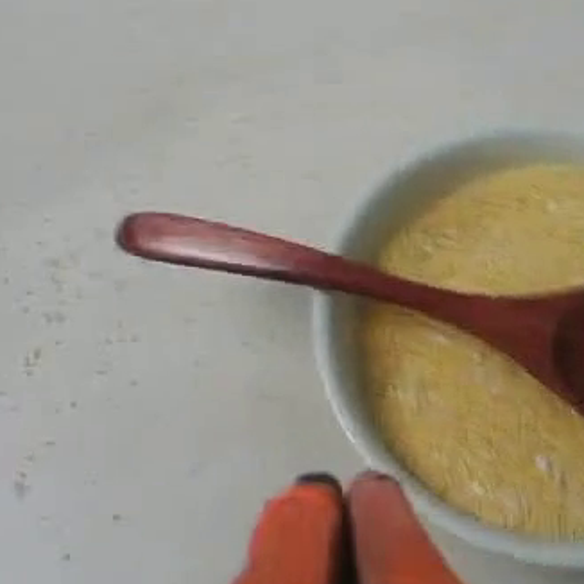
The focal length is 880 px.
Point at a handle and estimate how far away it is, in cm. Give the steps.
Pixel: (172, 239)
Edges: (119, 228), (464, 296)
Apparent size = √((464 − 119)² + (296 − 228)²) = 352 px
Real size ≈ 10.3 cm
Distance = focal length × real size ÷ apparent size = 880 × 10.3 ÷ 352 = 25.8 cm
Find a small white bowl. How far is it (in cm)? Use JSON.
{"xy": [446, 167], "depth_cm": 27.0}
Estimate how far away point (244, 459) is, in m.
0.284
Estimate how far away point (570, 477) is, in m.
0.234
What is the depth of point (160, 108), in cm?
34.4
